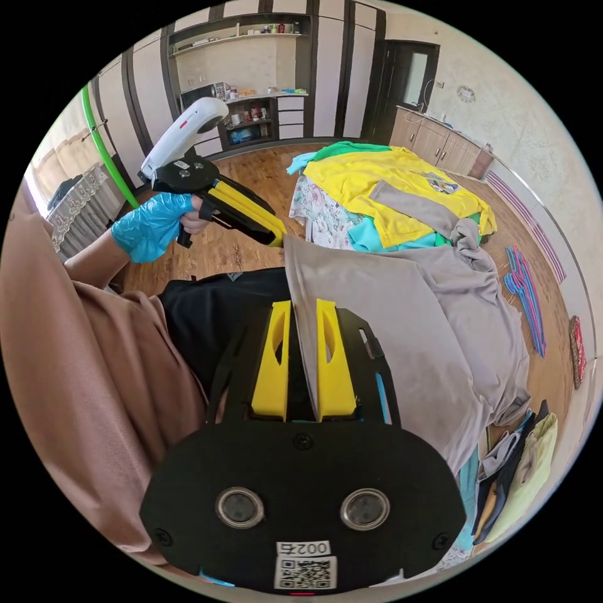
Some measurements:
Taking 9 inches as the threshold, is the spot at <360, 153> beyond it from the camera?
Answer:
yes
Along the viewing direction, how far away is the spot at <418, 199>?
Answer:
0.417 meters
